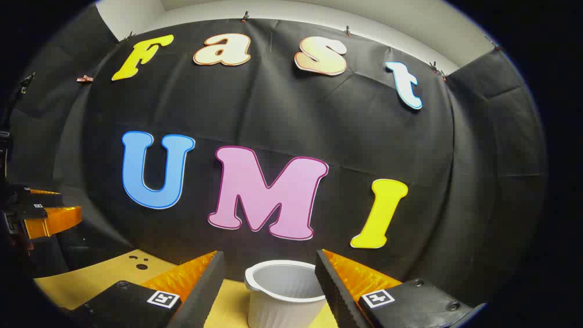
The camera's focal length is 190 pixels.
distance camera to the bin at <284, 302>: 10.2 inches
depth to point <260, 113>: 21.7 inches
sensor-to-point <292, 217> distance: 21.9 inches
